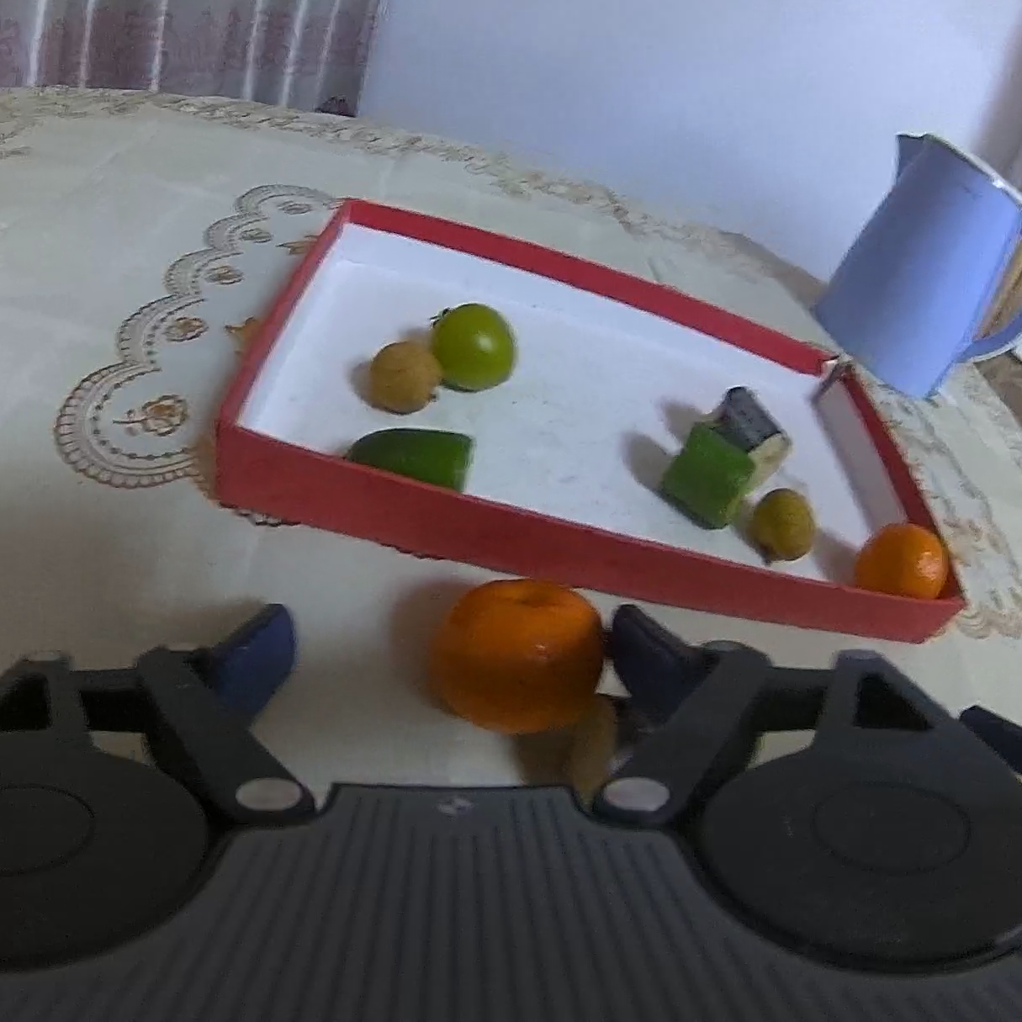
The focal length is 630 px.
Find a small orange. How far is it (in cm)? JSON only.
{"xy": [515, 659], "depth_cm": 14.0}
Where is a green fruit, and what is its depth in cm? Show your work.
Pixel: (473, 345)
Opposite edges: (461, 306), (486, 388)
Size in pixels = √((486 - 461)² + (388 - 306)²) = 86 px
Physical size ≈ 3.4 cm
Depth = focal length × physical size / size in pixels = 630 × 3.4 / 86 = 24.9 cm
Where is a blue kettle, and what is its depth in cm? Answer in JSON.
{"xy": [908, 299], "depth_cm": 43.9}
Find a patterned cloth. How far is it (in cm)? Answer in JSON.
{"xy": [34, 284], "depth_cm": 24.0}
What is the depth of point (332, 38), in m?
1.04
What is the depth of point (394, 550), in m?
0.20
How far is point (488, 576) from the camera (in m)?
0.20
